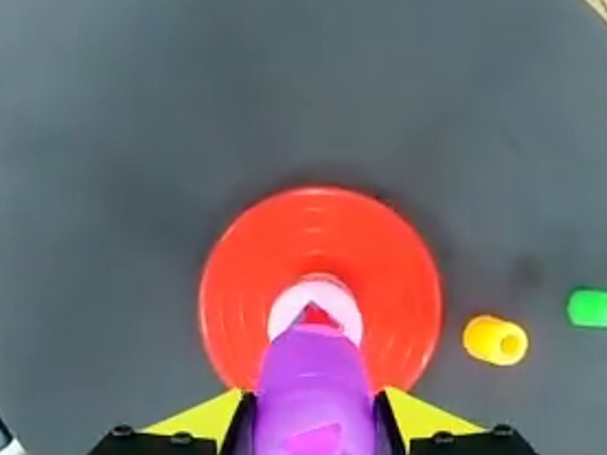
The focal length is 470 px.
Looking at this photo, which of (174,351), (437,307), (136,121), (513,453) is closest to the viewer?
(513,453)

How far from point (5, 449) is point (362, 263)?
85.9cm

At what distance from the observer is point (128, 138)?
1.167 ft

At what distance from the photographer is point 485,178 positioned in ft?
1.102

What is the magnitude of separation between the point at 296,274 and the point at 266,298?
0.087 feet

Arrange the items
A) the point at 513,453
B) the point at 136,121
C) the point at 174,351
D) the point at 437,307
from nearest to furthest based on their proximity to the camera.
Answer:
1. the point at 513,453
2. the point at 437,307
3. the point at 174,351
4. the point at 136,121

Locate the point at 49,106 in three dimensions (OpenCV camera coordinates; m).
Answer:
(-0.231, -0.109, 0.365)

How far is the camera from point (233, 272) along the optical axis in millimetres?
316

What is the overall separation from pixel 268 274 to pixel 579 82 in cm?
31.0

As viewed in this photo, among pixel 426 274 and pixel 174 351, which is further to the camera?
pixel 174 351

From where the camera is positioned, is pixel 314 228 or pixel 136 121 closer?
pixel 314 228

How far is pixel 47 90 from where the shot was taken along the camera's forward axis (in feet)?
1.204

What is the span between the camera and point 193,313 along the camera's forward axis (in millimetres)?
336

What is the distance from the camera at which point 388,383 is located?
0.986ft

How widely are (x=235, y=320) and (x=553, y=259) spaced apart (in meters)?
0.245

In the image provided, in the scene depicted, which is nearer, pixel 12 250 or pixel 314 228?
pixel 314 228

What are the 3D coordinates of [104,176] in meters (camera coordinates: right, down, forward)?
(-0.163, -0.042, 0.353)

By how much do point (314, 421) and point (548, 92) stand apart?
35.4 cm

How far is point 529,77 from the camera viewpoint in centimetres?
34.3

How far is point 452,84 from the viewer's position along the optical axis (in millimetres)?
346

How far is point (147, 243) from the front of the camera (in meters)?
0.344

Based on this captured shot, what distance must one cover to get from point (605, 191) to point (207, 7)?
37.6 cm

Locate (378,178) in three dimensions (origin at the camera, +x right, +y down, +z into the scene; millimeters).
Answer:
(55, -37, 340)
